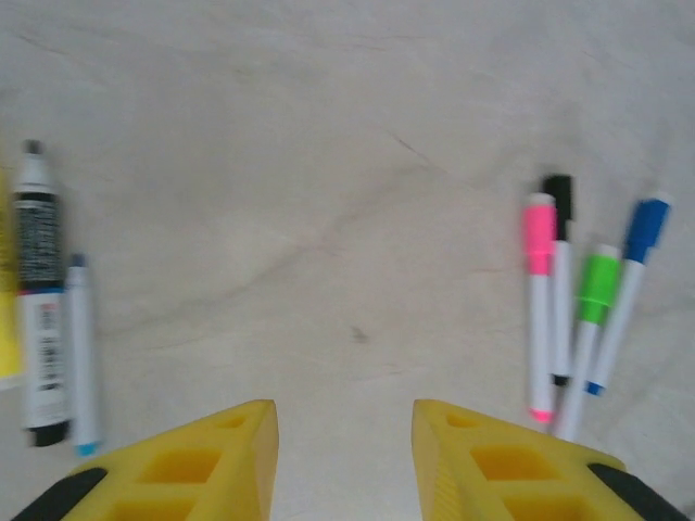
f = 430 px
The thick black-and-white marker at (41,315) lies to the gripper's left.
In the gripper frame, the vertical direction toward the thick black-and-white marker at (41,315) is down.
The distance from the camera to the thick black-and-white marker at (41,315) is 18 cm.
